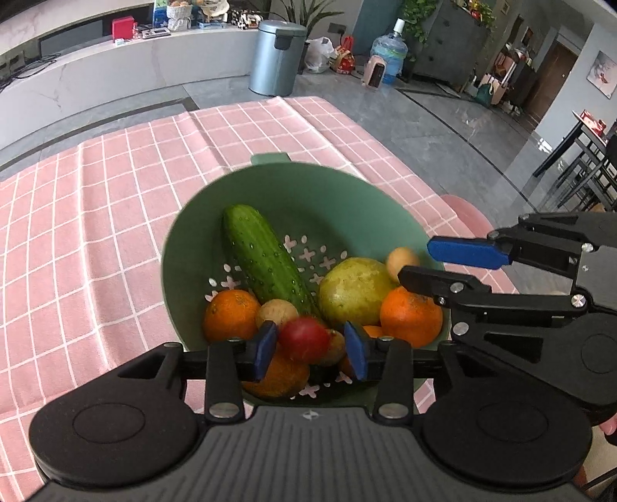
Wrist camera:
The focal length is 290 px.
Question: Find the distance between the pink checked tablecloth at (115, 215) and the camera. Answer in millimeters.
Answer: About 246 mm from the camera.

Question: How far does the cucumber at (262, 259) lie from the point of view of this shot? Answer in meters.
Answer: About 0.197 m.

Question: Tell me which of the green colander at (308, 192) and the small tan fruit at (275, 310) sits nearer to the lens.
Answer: the small tan fruit

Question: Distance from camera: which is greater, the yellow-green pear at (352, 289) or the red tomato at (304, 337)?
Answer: The yellow-green pear is further.

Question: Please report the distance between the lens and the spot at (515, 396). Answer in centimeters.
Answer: It's roughly 5.4 cm from the lens.

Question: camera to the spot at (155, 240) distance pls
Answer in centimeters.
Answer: 24.3 cm or so.

